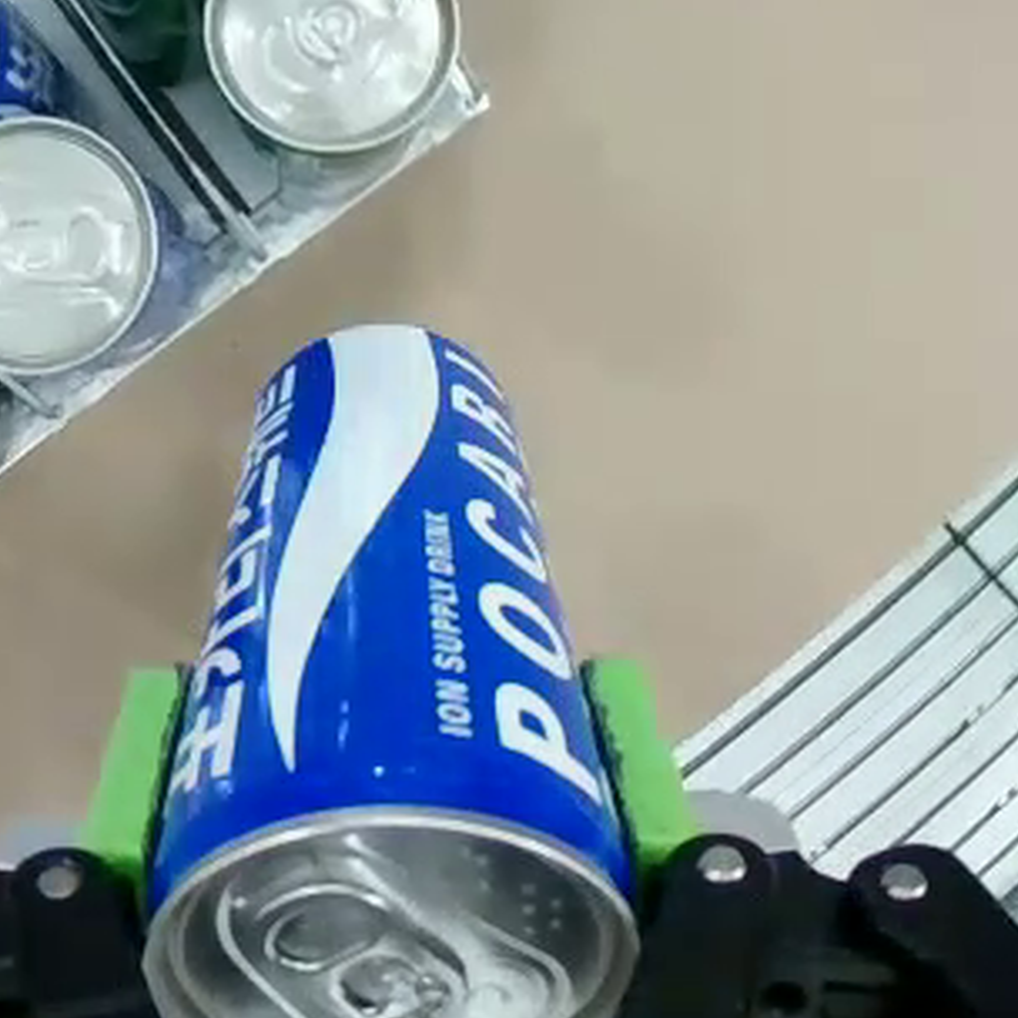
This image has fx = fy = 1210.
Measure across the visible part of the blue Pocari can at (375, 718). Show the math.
True size ≈ 4.4 cm
Opposite edges: (182, 718), (594, 718)
Apparent size = 594 - 182 = 412 px
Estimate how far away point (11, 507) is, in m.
0.38
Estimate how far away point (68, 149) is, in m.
0.23
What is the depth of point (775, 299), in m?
0.40
